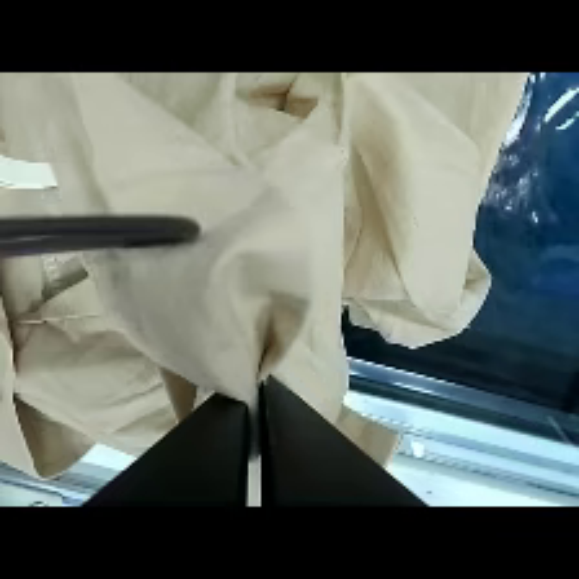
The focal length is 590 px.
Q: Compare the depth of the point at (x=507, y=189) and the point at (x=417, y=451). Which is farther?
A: the point at (x=417, y=451)
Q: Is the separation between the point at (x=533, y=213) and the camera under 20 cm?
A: nope
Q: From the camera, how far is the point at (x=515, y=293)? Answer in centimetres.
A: 39.6 cm
